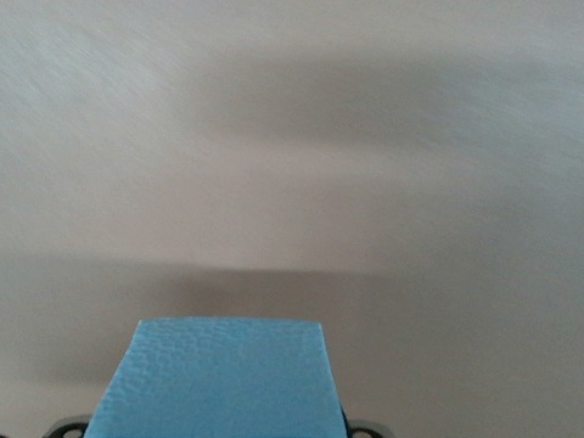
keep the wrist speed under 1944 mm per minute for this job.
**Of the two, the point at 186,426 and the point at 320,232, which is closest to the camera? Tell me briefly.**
Going with the point at 186,426.

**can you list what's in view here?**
there's a blue textured piece at the bottom with dark rounded parts beside it, and a shiny greyish-beige surface behind.

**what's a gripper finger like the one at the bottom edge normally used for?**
it's normally used for grabbing and holding things.

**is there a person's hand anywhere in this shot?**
no, there isn't one

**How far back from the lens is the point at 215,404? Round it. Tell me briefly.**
0.11m from the camera.

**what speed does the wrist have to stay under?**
it has to stay under 1944 mm per minute.

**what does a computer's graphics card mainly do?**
it mainly renders the images and video that get shown on the screen.

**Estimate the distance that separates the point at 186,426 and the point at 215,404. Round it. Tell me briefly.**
Around 0.01m, point to point.

